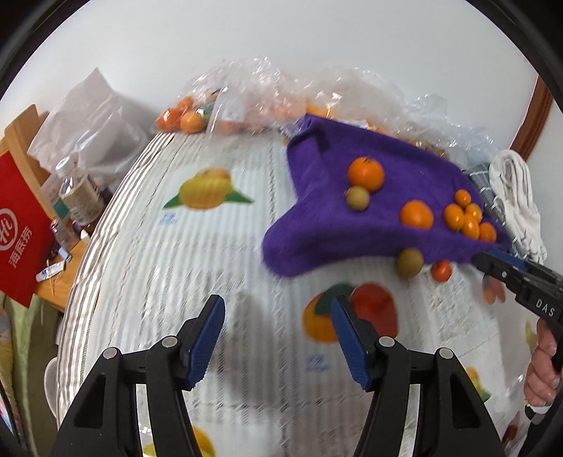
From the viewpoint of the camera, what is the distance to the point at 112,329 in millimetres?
115

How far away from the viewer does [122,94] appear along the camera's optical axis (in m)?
0.292

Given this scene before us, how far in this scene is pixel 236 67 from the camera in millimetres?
235

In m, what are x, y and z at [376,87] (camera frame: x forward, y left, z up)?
(0.278, -0.173, 0.276)

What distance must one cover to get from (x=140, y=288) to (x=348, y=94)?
38.0 centimetres

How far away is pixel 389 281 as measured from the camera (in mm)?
172

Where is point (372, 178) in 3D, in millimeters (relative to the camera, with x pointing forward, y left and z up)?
(210, -101, 71)

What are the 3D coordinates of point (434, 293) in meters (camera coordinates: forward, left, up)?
(0.169, -0.154, -0.049)

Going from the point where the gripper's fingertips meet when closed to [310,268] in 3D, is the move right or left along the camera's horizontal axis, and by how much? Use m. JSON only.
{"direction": "right", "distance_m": 0.025}

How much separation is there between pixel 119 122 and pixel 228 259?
0.351 meters

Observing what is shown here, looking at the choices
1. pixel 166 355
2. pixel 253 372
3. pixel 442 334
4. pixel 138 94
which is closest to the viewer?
pixel 166 355

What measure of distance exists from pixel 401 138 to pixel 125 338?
0.467 m

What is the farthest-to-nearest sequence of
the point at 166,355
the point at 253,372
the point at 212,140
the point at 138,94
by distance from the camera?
the point at 138,94 → the point at 212,140 → the point at 253,372 → the point at 166,355

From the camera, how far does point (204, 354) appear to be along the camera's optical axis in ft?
0.256

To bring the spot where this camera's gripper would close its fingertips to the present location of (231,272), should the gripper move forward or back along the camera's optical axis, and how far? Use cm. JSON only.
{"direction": "forward", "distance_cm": 2.8}

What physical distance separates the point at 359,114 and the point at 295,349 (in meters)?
0.354

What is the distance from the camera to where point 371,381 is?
0.192ft

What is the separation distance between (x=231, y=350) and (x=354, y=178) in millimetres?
202

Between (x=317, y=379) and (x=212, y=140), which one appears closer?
(x=317, y=379)

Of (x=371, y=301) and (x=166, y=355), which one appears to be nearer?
(x=166, y=355)

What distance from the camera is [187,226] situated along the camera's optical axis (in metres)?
0.177

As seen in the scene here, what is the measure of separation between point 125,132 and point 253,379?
1.427ft

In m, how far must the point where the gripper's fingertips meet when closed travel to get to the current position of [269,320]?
0.022

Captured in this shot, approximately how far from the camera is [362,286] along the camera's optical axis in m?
0.166

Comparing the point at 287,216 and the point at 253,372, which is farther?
the point at 287,216

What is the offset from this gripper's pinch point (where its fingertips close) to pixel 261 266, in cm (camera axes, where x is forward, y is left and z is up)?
(3.5, 1.3, 1.8)

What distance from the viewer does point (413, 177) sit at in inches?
11.14
